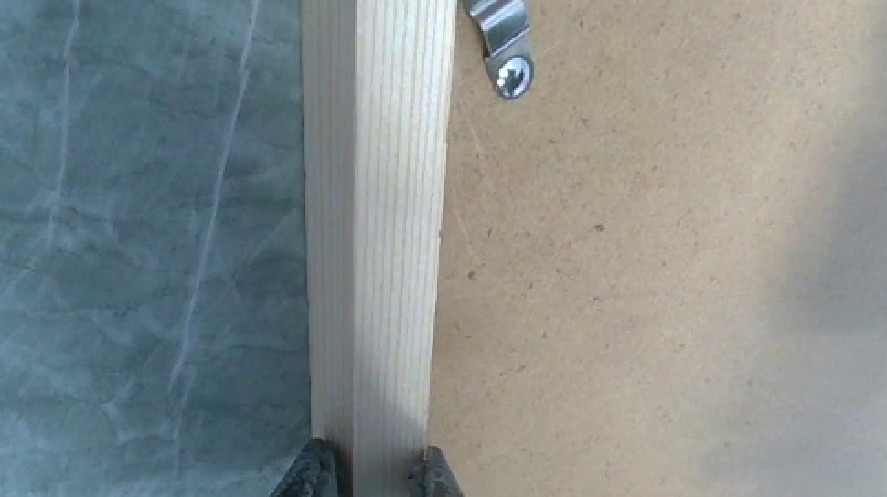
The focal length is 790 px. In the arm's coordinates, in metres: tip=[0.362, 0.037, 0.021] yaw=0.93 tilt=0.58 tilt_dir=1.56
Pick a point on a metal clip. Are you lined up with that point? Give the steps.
Metal clip: pixel (494, 4)
Where the gripper would land: (360, 430)
Offset right in the image ≈ 0.019 m
Offset up in the image ≈ 0.078 m
Image right, in the arm's axes = (cos(yaw), sin(yaw)) = (cos(0.93), sin(0.93)) = (0.598, 0.802)
Image up, in the arm's axes = (-sin(yaw), cos(yaw)) = (-0.802, 0.598)
Move = offset right · image right + offset up · image up = 0.019 · (0.598, 0.802) + 0.078 · (-0.802, 0.598) = (-0.051, 0.062) m
New position = tip + move = (0.362, 0.037) + (-0.051, 0.062) = (0.311, 0.099) m
Distance to move = √((-0.051)² + 0.062²) = 0.080 m
Lined up (within 0.02 m)? 0.080 ≥ 0.02, so no
